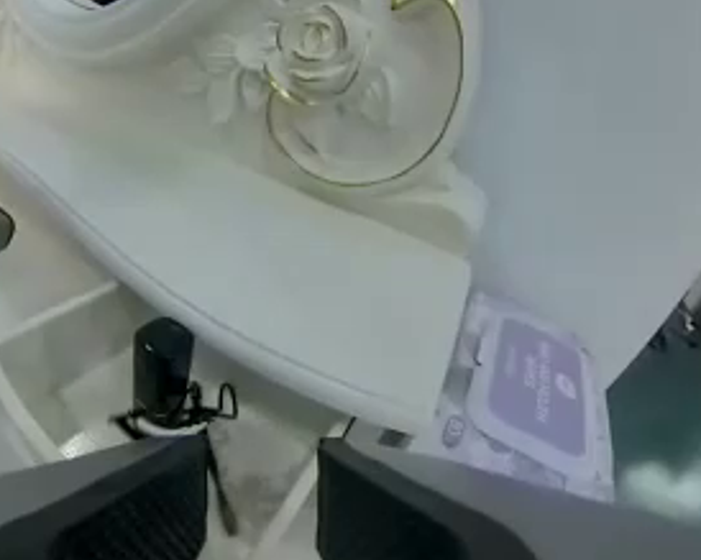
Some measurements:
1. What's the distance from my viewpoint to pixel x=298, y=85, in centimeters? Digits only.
20.3
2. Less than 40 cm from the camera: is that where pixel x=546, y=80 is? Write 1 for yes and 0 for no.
1
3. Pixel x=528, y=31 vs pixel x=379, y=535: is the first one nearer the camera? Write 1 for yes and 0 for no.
0
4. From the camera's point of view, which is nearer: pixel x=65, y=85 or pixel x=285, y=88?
pixel x=285, y=88
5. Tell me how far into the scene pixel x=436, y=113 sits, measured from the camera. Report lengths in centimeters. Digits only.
19.8
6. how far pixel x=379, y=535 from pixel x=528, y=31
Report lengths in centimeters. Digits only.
22.4
